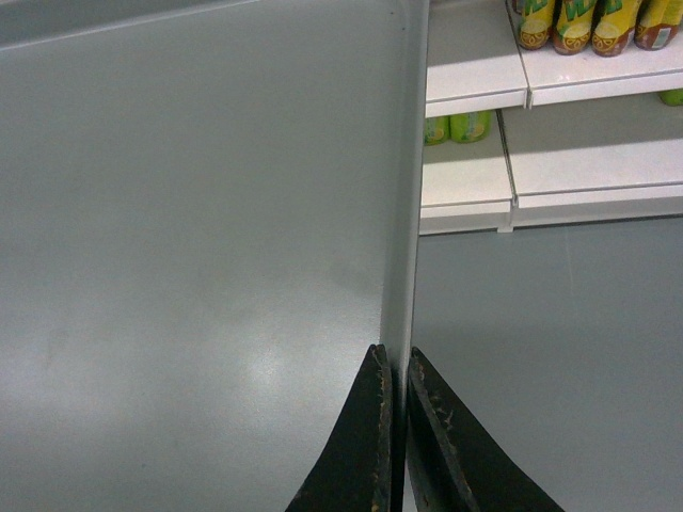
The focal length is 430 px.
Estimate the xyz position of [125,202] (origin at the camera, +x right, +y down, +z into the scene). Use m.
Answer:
(-0.077, -0.021, 0.148)

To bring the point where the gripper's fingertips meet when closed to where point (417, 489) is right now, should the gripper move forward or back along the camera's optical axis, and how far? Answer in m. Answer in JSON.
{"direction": "back", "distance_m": 0.020}

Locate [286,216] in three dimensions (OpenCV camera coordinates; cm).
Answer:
(-1.9, -1.4, 12.9)

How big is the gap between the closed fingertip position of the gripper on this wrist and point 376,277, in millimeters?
22

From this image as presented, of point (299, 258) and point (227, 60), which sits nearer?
point (299, 258)

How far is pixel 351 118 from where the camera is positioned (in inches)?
5.39

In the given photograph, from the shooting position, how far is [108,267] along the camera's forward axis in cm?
13.8

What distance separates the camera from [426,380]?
84 millimetres

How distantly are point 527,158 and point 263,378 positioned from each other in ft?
3.42

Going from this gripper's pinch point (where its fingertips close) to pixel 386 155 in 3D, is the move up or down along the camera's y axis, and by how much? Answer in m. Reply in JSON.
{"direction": "up", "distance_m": 0.055}

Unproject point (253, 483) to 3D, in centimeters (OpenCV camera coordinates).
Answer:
(-2.3, 5.2, 10.1)

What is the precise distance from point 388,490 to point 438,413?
17 millimetres

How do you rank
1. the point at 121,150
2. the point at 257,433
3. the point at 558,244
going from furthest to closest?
the point at 558,244, the point at 121,150, the point at 257,433

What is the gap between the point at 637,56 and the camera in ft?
2.58

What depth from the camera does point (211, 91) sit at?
0.16m

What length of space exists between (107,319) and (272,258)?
0.181ft

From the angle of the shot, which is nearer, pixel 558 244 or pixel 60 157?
pixel 60 157

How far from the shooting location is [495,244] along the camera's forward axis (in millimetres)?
1054

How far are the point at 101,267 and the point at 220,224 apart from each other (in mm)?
43

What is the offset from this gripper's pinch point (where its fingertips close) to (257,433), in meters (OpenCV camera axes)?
(-0.032, 0.019, 0.005)

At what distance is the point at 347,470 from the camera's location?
64mm

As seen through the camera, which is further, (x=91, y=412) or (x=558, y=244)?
(x=558, y=244)

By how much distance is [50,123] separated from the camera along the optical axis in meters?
0.18

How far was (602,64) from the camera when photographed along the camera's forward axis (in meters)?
0.80

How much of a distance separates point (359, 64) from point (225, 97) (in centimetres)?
5.0

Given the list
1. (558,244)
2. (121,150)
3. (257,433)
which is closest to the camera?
(257,433)

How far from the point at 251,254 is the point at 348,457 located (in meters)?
0.07
